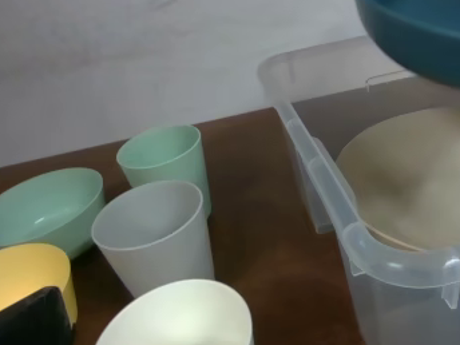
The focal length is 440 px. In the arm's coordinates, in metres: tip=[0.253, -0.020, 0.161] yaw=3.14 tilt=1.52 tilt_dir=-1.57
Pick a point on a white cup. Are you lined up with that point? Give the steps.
White cup: at (150, 227)
Spot straight below the gripper: below the picture
Offset right in the picture ≈ -0.119 m
Offset up in the picture ≈ 0.197 m
Picture right, in the arm's axes = (cos(yaw), sin(yaw)) = (cos(3.14), sin(3.14)) = (-1.000, 0.002)
Picture up, in the arm's axes = (-sin(yaw), cos(yaw)) = (-0.002, -1.000)
Move = offset right × picture right + offset up × picture up = -0.119 × (-1.000, 0.002) + 0.197 × (-0.002, -1.000) = (0.119, -0.197) m
New position = tip + move = (0.253, -0.020) + (0.119, -0.197) = (0.372, -0.217) m
Distance to move = √(0.119² + (-0.197)²) = 0.230 m
Lined up (within 0.02 m)? 0.230 ≥ 0.02, so no
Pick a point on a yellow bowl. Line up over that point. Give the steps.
Yellow bowl: at (14, 272)
Spot straight below the gripper: below the picture
Offset right in the picture ≈ -0.234 m
Offset up in the picture ≈ 0.186 m
Picture right, in the arm's axes = (cos(yaw), sin(yaw)) = (cos(3.14), sin(3.14)) = (-1.000, 0.002)
Picture up, in the arm's axes = (-sin(yaw), cos(yaw)) = (-0.002, -1.000)
Move = offset right × picture right + offset up × picture up = -0.234 × (-1.000, 0.002) + 0.186 × (-0.002, -1.000) = (0.234, -0.186) m
New position = tip + move = (0.253, -0.020) + (0.234, -0.186) = (0.487, -0.206) m
Distance to move = √(0.234² + (-0.186)²) = 0.299 m
Lined up already (within 0.02 m)? 0.299 ≥ 0.02, so no
